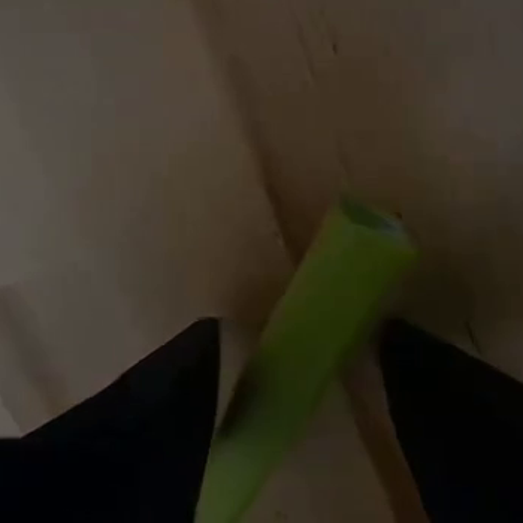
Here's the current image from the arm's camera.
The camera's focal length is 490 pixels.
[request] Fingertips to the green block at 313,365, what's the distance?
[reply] 2cm
